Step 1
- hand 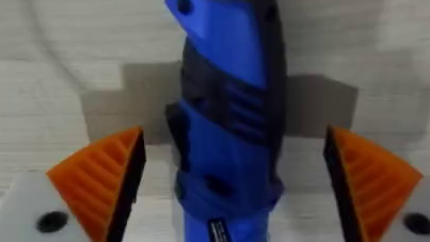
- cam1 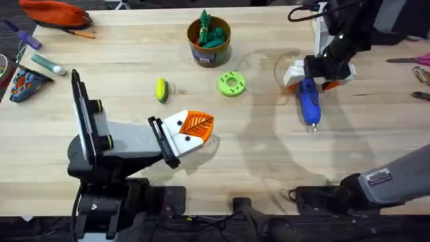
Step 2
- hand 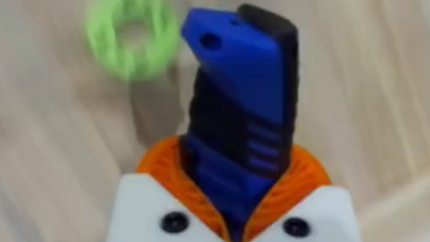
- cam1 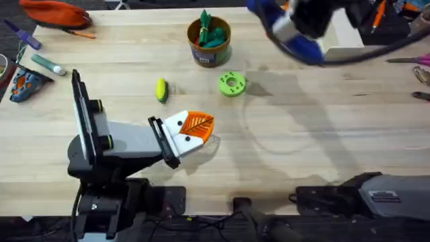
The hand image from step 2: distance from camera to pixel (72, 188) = 39.0 cm
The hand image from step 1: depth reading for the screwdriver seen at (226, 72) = 15.6 cm
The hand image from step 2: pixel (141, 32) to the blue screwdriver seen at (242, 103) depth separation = 23.4 cm
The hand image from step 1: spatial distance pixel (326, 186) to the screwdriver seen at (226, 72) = 11.7 cm
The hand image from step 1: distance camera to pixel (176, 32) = 18.4 cm
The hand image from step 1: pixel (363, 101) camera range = 20.3 cm
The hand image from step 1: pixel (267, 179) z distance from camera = 18.7 cm
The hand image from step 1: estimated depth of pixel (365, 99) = 20.2 cm
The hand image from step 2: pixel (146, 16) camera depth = 37.5 cm
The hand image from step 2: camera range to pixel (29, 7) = 36.6 cm
